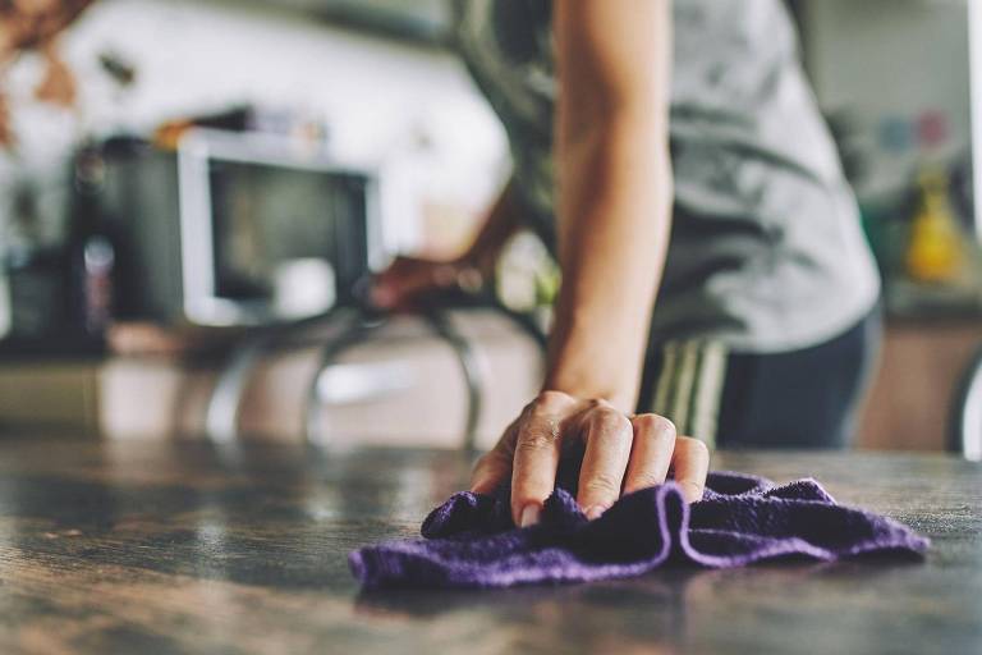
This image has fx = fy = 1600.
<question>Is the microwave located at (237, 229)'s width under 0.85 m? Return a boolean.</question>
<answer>True</answer>
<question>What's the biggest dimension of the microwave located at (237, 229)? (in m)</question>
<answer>0.5 m.</answer>
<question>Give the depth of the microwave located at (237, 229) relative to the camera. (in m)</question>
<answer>3.1 m.</answer>
